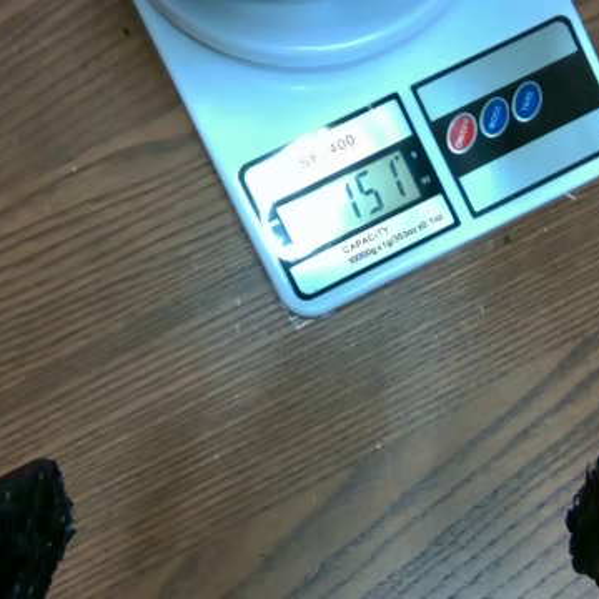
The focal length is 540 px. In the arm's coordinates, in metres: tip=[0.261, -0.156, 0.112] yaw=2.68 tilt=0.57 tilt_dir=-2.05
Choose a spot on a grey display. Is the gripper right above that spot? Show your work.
Grey display: at (356, 197)
Where the gripper would land: (326, 420)
Offset right in the image ≈ 0.010 m
Offset up in the image ≈ 0.085 m
Image right, in the arm's axes = (cos(yaw), sin(yaw)) = (cos(2.68), sin(2.68)) = (-0.895, 0.445)
Image up, in the arm's axes = (-sin(yaw), cos(yaw)) = (-0.445, -0.895)
Move = offset right · image right + offset up · image up = 0.010 · (-0.895, 0.445) + 0.085 · (-0.445, -0.895) = (-0.047, -0.072) m
Target = tip + move = (0.261, -0.156) + (-0.047, -0.072) = (0.214, -0.228) m
Length of the move = √((-0.047)² + (-0.072)²) = 0.086 m
Lined up (within 0.02 m)? 0.086 ≥ 0.02, so no
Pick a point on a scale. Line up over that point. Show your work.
Scale: at (222, 135)
Where the gripper would land: (326, 420)
Offset right in the image ≈ -0.041 m
Offset up in the image ≈ 0.107 m
Image right, in the arm's axes = (cos(yaw), sin(yaw)) = (cos(2.68), sin(2.68)) = (-0.895, 0.445)
Image up, in the arm's axes = (-sin(yaw), cos(yaw)) = (-0.445, -0.895)
Move = offset right · image right + offset up · image up = -0.041 · (-0.895, 0.445) + 0.107 · (-0.445, -0.895) = (-0.011, -0.114) m
Target = tip + move = (0.261, -0.156) + (-0.011, -0.114) = (0.250, -0.270) m
Length of the move = √((-0.011)² + (-0.114)²) = 0.115 m
Already lined up (within 0.02 m)? 0.115 ≥ 0.02, so no
